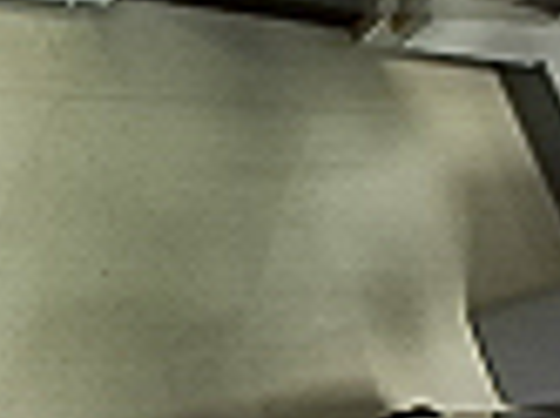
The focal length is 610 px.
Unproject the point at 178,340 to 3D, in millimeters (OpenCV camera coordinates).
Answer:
(-143, 187, 851)

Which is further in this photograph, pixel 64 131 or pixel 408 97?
pixel 408 97

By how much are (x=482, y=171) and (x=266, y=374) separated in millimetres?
824

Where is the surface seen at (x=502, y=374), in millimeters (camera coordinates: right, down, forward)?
(408, 311, 1212)

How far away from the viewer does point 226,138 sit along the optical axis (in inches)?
42.28

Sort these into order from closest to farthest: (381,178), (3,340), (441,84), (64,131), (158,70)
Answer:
(3,340)
(64,131)
(158,70)
(381,178)
(441,84)

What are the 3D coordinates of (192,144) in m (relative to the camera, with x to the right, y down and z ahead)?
(-0.148, -0.107, 1.021)

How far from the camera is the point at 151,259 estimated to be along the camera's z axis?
883 millimetres

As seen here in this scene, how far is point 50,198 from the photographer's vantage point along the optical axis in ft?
2.710

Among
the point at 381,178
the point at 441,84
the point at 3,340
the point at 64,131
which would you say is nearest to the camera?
the point at 3,340

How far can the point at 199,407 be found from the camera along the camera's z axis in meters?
0.823

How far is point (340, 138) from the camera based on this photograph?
49.49 inches

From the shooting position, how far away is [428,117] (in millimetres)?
1467

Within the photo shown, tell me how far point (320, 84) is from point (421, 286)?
0.449 m

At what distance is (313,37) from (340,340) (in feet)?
2.160

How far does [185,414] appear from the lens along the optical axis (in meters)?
0.808

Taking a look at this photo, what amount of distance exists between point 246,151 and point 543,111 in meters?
0.792

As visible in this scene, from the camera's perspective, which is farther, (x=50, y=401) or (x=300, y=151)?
(x=300, y=151)

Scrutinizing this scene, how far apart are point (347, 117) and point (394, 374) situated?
52.0cm

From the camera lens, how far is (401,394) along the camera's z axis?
106.2cm

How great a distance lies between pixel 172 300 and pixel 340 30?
31.70 inches

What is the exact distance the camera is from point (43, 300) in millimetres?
762

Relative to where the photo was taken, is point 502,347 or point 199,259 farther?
point 502,347
